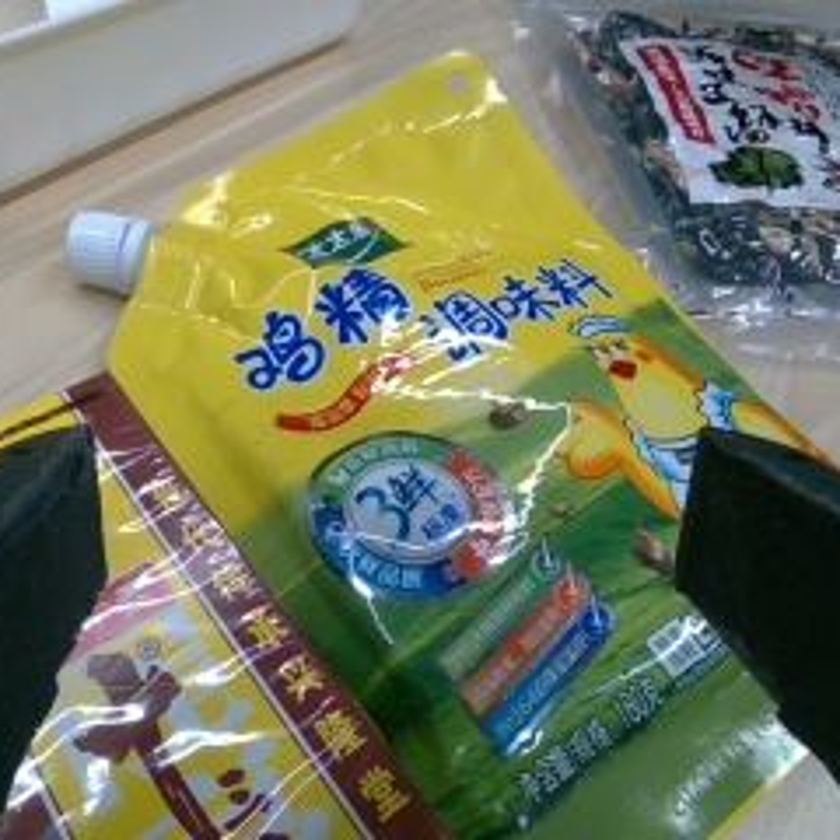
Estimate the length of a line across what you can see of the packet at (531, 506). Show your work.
True size ≈ 20.1 cm
Opposite edges: (264, 155), (751, 796)
Size in the image = √((751 - 264)² + (796 - 155)²) = 805 px
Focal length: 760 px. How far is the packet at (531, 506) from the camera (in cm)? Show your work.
Distance = focal length · true size / size in the image = 760 · 20.1 / 805 = 19.0 cm
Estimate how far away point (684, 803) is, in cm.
13.1
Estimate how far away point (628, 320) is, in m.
0.200
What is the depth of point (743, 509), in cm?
8.5
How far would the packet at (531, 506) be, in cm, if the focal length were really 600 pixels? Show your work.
Distance = focal length · true size / size in the image = 600 · 20.1 / 805 = 15.0 cm
